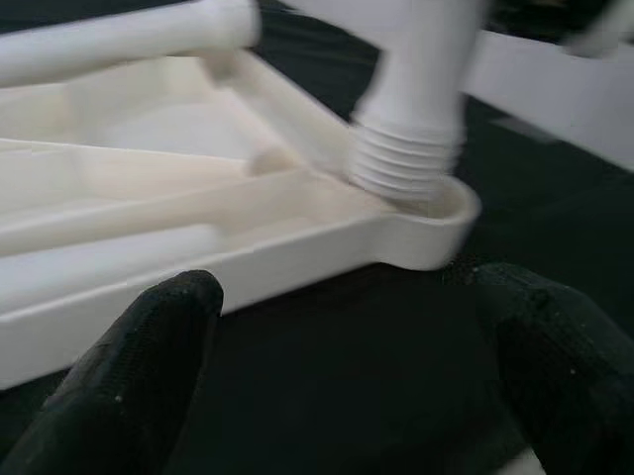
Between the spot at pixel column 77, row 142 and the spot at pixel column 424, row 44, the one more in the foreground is the spot at pixel column 424, row 44.
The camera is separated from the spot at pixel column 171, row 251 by 191 millimetres.
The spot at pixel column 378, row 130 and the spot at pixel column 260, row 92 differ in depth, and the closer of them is the spot at pixel column 378, row 130.
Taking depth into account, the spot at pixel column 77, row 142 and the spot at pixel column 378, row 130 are 242 millimetres apart.
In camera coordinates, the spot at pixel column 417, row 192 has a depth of 201 millimetres.
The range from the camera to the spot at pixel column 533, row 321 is 72 millimetres.
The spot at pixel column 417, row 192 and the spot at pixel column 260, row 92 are 237 millimetres apart.
